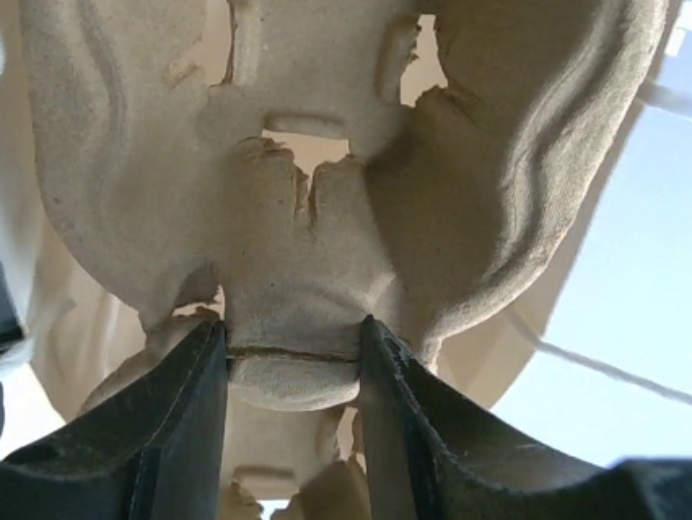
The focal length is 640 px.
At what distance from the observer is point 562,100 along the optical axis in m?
0.12

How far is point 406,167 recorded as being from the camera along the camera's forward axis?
15.5 centimetres

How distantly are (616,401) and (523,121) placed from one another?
60.9 cm

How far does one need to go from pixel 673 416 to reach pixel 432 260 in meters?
0.60

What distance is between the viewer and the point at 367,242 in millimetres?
150

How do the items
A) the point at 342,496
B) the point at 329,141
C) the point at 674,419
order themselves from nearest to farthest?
1. the point at 329,141
2. the point at 342,496
3. the point at 674,419

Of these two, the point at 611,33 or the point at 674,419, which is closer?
the point at 611,33

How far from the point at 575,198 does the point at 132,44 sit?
0.09 m

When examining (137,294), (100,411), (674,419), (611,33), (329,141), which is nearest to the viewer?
(100,411)

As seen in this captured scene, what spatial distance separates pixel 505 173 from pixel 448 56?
3.1 centimetres

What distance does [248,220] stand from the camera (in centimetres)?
14.4

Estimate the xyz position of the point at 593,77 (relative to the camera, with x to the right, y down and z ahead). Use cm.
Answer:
(4.4, -3.3, 11.7)

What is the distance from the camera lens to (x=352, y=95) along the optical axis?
15.1 centimetres

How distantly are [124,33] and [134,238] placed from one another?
0.04 meters

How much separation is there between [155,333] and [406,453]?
2.90 inches

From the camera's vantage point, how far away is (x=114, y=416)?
3.35 inches

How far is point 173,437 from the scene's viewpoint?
3.14 inches

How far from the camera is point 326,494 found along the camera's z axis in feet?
0.60

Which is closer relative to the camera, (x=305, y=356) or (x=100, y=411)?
(x=100, y=411)

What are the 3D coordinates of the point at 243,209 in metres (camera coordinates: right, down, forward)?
(-0.024, -0.012, 0.145)

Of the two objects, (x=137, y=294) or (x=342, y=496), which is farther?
(x=342, y=496)

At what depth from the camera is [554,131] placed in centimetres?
12.3

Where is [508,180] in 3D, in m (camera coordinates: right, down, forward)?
(0.032, -0.016, 0.129)
